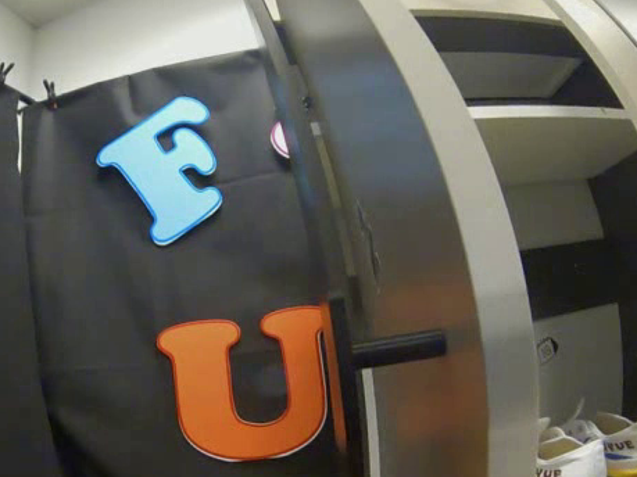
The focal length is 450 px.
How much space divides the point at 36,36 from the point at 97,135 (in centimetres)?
80.5

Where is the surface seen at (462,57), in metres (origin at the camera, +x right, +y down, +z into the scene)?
(0.210, -0.280, 0.536)

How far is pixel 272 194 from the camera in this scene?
84.6 centimetres

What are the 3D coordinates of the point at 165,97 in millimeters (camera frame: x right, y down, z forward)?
(-304, -357, 879)

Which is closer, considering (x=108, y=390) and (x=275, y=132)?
(x=108, y=390)

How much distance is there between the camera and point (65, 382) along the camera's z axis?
2.190 ft

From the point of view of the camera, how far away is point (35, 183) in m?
0.756

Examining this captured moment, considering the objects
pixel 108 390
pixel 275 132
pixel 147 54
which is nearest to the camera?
pixel 108 390

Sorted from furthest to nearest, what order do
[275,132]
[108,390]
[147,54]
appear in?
[147,54], [275,132], [108,390]

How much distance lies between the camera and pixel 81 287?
2.390 feet

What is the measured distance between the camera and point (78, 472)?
63.3 cm

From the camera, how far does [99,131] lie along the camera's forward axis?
2.743 ft

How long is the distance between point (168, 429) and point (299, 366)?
27.5 cm

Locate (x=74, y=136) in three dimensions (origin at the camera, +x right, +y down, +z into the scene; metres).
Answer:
(-0.495, -0.269, 0.822)

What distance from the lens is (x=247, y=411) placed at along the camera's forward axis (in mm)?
724

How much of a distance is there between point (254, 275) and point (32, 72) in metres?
1.036

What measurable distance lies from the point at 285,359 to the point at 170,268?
0.289 meters

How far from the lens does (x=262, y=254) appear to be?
81.4 centimetres

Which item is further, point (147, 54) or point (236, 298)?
point (147, 54)

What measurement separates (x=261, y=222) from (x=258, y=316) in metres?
0.200

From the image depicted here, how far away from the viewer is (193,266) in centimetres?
79.8

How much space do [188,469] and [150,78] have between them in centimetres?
93.1

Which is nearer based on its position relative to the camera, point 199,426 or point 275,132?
point 199,426
